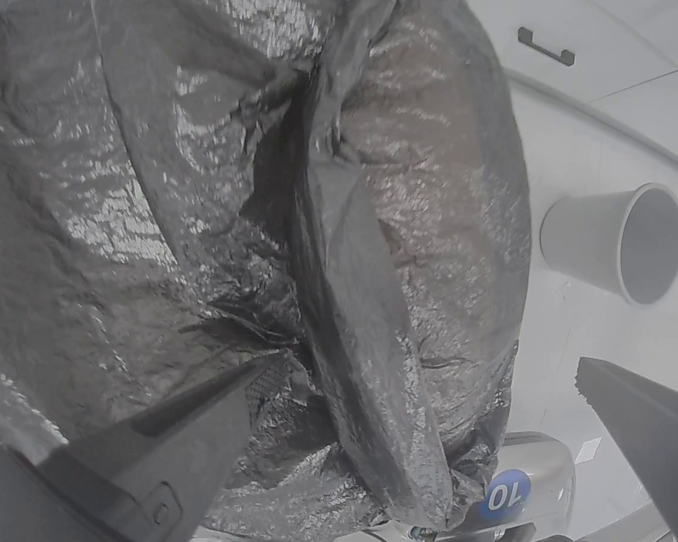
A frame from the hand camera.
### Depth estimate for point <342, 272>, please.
10.0 centimetres

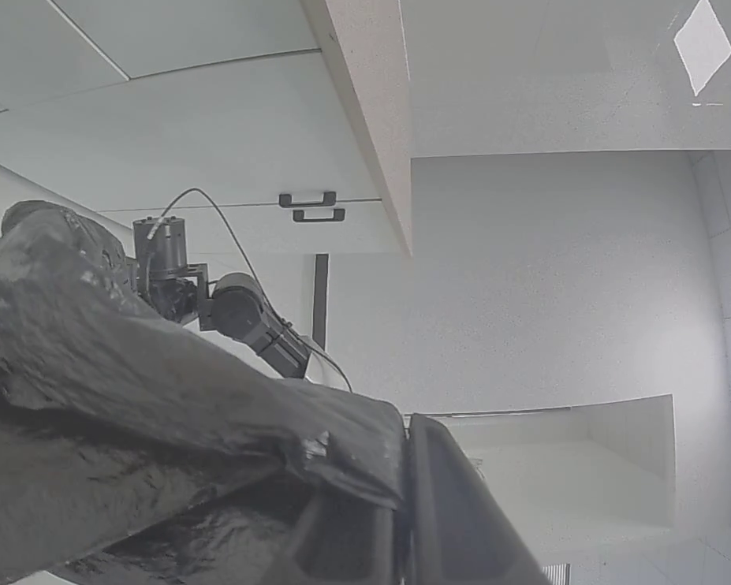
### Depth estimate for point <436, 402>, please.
251.3 centimetres

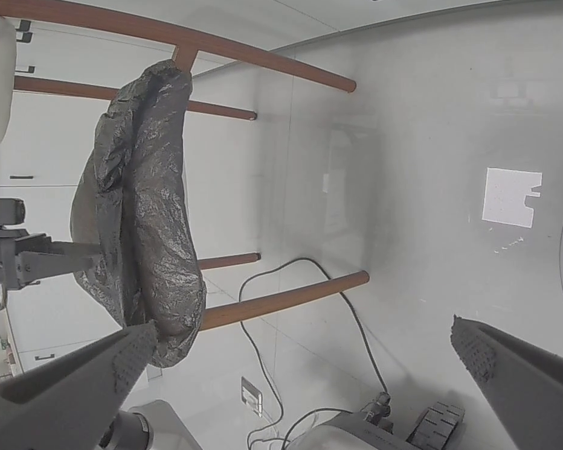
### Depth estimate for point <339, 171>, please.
67.5 centimetres

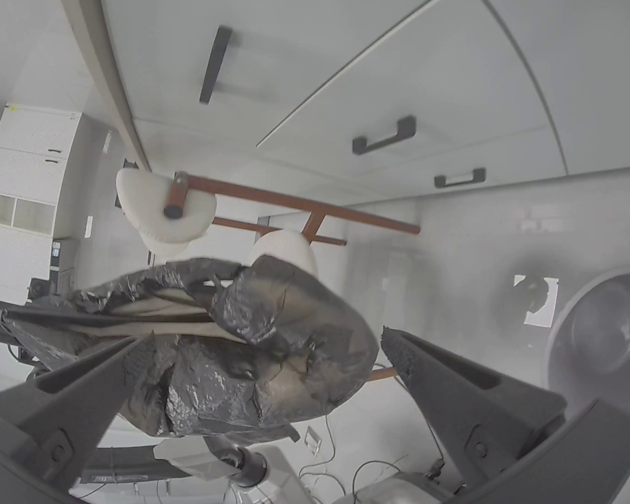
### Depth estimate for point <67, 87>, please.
68.4 centimetres

